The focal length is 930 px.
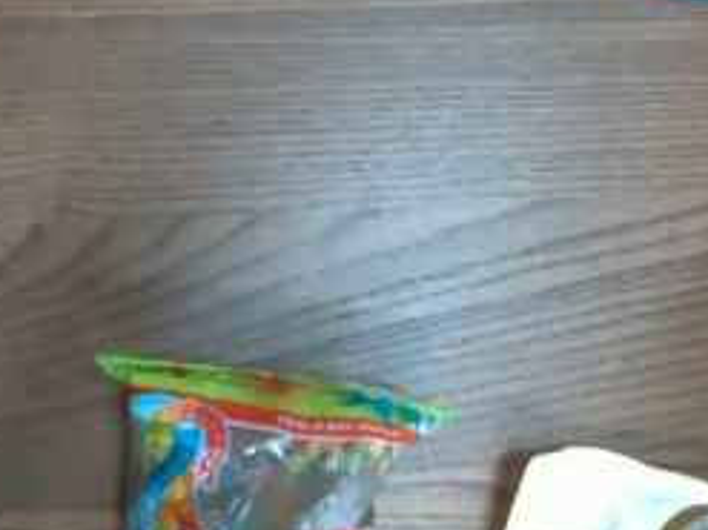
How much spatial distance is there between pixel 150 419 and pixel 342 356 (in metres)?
0.09

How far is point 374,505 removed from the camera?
397mm

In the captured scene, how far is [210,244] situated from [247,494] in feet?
0.36

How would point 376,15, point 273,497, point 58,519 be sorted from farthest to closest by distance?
point 376,15, point 58,519, point 273,497

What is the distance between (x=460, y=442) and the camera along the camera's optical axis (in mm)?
419

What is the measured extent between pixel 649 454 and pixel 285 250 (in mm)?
192

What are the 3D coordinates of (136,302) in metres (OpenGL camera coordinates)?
(-0.095, -0.016, -0.409)

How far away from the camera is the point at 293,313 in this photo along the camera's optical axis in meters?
0.42

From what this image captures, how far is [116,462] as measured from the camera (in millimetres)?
404

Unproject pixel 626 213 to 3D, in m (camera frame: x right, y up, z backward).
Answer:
(0.128, 0.024, -0.434)

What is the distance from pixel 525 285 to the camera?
1.401ft

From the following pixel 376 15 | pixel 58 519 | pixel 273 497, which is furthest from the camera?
pixel 376 15

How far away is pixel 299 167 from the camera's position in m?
0.42

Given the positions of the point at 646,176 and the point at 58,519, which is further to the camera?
the point at 646,176

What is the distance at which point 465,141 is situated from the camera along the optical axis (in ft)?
1.41

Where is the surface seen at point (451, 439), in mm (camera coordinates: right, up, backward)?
(44, -79, -419)

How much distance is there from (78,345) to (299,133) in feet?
0.44

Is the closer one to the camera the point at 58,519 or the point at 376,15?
the point at 58,519

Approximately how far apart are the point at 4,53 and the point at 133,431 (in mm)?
174

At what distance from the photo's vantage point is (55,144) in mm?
409

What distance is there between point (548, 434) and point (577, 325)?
0.05 meters

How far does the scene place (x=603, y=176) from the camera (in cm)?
43.4

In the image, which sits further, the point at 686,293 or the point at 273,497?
the point at 686,293
